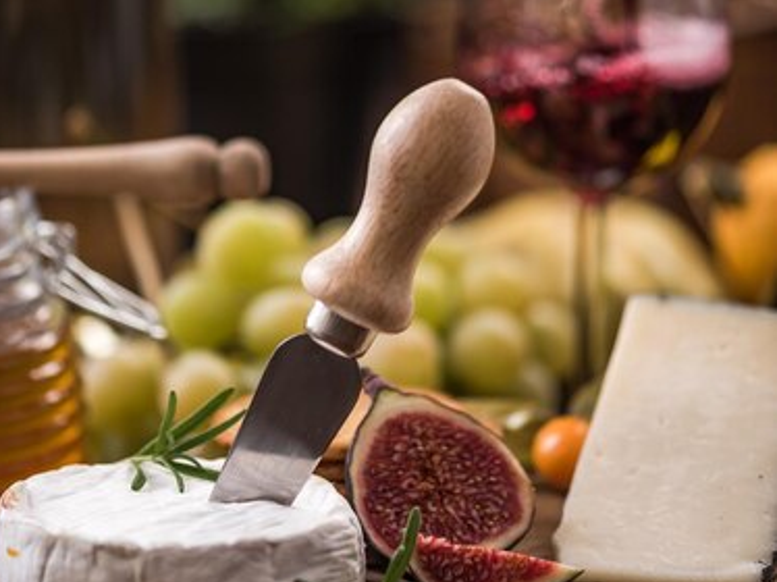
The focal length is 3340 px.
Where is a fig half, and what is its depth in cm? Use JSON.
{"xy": [435, 474], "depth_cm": 93.3}
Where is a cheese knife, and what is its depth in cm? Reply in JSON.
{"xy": [360, 285], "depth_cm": 85.6}
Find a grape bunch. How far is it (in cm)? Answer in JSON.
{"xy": [447, 335], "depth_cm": 112.3}
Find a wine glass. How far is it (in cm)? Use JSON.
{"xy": [597, 19], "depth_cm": 107.6}
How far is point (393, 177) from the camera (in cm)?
86.2
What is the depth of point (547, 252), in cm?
123.9
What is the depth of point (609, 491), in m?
0.928
